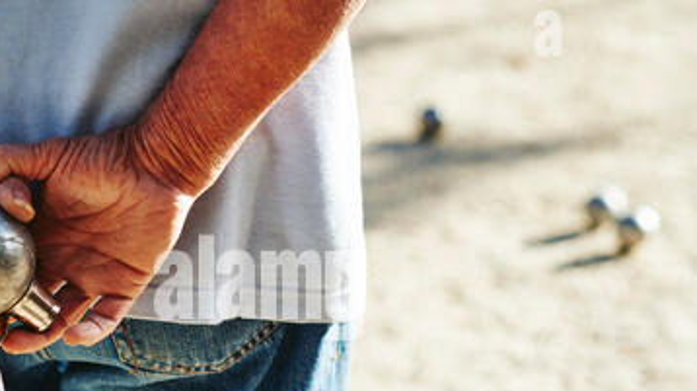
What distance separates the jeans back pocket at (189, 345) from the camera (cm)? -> 101.1 cm.
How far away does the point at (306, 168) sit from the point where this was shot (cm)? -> 97.8 cm.
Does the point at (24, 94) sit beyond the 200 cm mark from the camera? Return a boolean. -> False
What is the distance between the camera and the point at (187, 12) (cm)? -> 94.5 cm.
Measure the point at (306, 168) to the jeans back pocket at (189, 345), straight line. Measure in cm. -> 15.2 cm.
